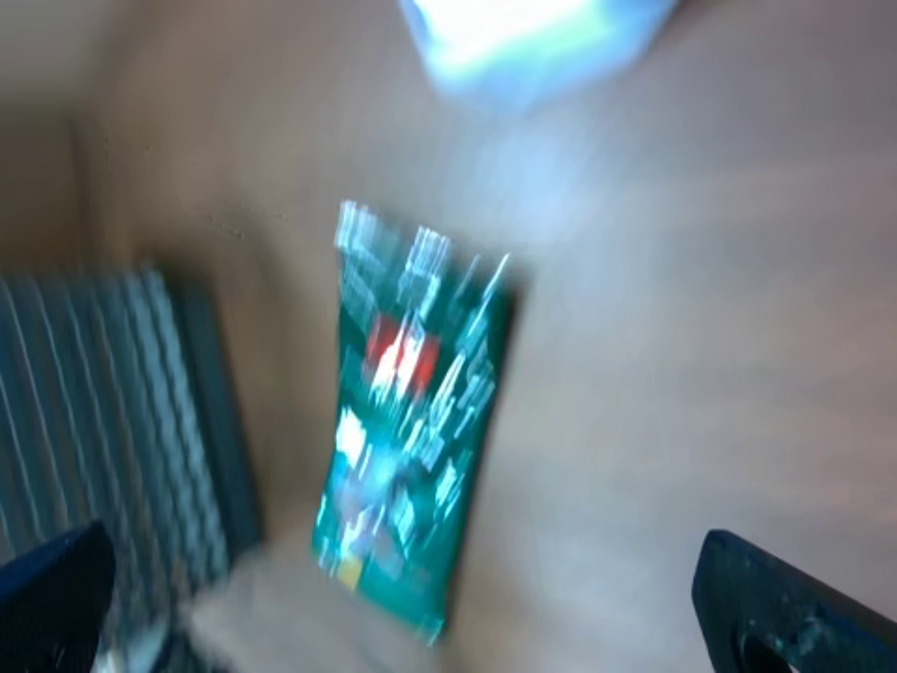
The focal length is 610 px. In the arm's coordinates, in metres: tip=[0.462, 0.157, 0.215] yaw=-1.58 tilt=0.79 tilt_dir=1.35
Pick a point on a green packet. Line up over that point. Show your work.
Green packet: at (423, 300)
Where the gripper would land: (790, 312)
Gap right in the picture ~ -0.197 m
Gap up in the picture ~ -0.025 m
Picture right, in the arm's axes = (cos(yaw), sin(yaw)) = (cos(-1.58), sin(-1.58)) = (-0.009, -1.000)
Picture up, in the arm's axes = (-sin(yaw), cos(yaw)) = (1.000, -0.009)
Move = gap right * picture right + gap up * picture up = -0.197 * (-0.009, -1.000) + (-0.025) * (1.000, -0.009) = (-0.023, 0.197) m
Goal = tip + move = (0.462, 0.157) + (-0.023, 0.197) = (0.439, 0.354) m
Length of the move = sqrt((-0.023)**2 + 0.197**2) = 0.198 m
Lined up before moving (within 0.02 m)? 0.198 >= 0.02, so no
